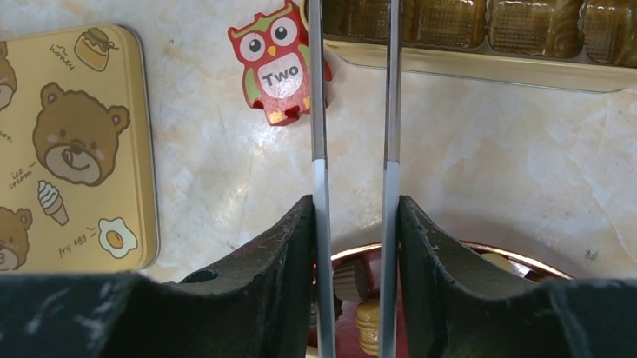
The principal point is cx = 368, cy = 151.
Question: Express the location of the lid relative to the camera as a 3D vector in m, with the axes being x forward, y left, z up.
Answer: [0.278, 0.218, -0.034]

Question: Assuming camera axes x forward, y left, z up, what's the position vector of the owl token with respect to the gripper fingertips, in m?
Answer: [0.085, 0.058, 0.090]

